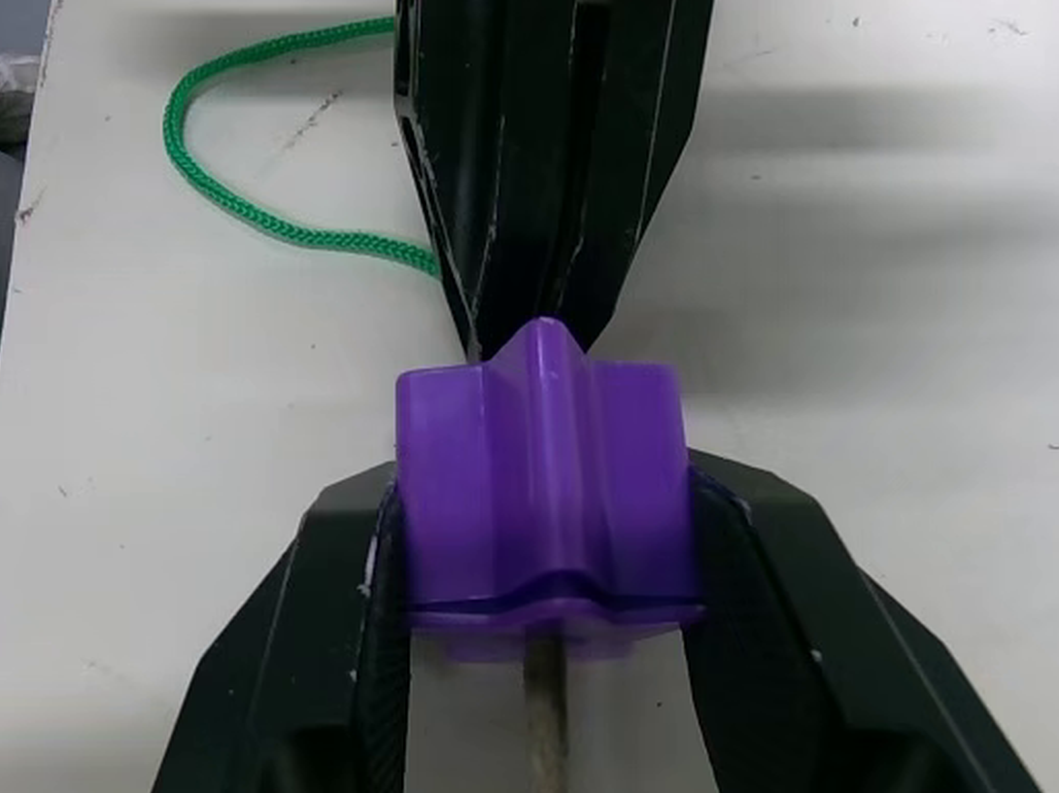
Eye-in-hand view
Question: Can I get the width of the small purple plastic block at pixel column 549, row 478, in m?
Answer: Approx. 0.030 metres

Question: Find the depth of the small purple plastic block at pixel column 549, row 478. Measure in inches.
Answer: Approx. 3.0 inches

